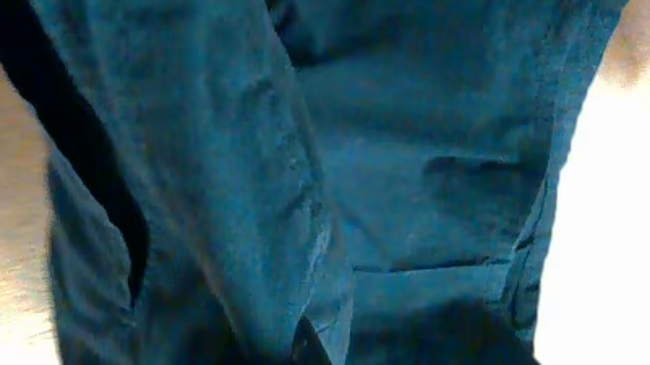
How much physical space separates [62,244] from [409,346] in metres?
0.210

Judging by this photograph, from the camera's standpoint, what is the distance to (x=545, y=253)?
13.24 inches

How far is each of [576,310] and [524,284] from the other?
4.6cm

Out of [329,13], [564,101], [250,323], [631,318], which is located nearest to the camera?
[250,323]

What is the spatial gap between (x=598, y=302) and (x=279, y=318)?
0.331 meters

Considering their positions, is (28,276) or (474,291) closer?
(28,276)

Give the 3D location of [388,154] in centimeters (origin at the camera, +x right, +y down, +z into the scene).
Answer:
(3.4, -1.6, 29.5)

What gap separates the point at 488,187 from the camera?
1.028 ft

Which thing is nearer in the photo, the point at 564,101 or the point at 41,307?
the point at 41,307

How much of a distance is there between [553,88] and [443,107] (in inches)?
2.54

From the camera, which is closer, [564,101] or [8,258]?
[8,258]

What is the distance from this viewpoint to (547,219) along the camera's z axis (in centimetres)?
32.8

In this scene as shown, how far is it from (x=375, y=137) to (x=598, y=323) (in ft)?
0.667

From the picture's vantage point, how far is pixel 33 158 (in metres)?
0.266

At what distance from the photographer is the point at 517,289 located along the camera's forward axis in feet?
1.113

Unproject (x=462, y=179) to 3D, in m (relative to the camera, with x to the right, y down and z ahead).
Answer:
(0.078, -0.002, 0.310)

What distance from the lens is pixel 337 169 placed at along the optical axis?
0.290 metres

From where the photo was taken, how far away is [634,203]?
345 millimetres

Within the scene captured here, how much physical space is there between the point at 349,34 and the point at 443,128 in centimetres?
7.4

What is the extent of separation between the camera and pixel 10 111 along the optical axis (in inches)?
10.17

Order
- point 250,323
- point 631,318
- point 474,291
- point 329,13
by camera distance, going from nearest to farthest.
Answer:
point 250,323 → point 329,13 → point 474,291 → point 631,318

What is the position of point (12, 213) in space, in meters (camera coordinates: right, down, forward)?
(-0.169, 0.017, 0.271)

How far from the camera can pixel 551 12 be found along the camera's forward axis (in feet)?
0.961
